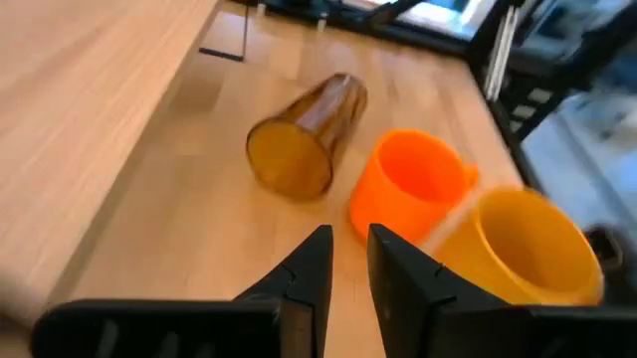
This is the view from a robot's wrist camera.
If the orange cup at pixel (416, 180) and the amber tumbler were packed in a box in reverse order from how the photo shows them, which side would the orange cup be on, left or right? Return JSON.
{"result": "left"}

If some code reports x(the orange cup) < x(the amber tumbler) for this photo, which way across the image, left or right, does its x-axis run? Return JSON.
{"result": "left"}

